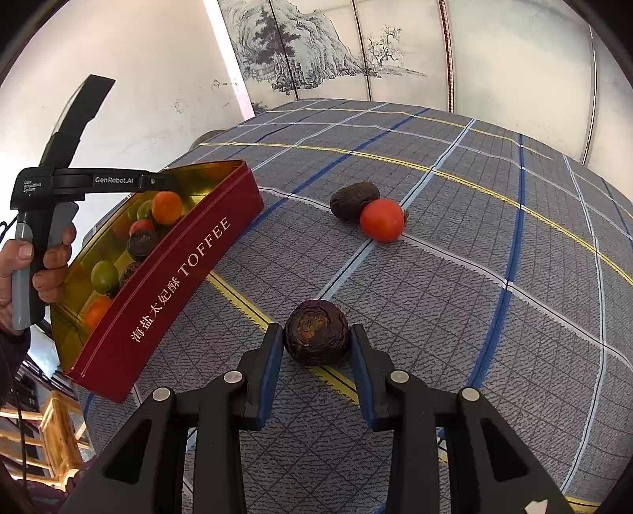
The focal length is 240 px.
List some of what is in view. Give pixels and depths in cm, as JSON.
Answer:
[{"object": "red tomato", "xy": [382, 220], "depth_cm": 15.3}, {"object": "tin", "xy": [178, 269], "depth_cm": 15.6}, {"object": "dark wrinkled fruit", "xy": [317, 332], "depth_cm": 10.8}]

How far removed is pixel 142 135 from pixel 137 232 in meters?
1.52

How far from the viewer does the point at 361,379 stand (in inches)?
3.18

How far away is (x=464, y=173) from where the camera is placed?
0.21m

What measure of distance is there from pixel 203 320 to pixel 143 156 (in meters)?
1.65

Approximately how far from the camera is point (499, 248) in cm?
14.4

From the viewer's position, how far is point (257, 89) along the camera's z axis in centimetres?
130.6

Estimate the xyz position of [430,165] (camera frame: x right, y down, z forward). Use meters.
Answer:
(0.127, -0.114, 0.231)

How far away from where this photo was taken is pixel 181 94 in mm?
1134

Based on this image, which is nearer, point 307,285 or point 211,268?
point 307,285

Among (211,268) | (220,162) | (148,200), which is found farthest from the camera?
(148,200)

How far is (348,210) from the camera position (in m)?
0.17

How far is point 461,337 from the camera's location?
113mm

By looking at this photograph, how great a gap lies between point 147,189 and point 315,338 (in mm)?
199

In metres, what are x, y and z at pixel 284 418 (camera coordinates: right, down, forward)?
(-0.015, 0.075, 0.105)

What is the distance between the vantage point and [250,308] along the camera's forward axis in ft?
0.51

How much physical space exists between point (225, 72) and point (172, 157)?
0.74m
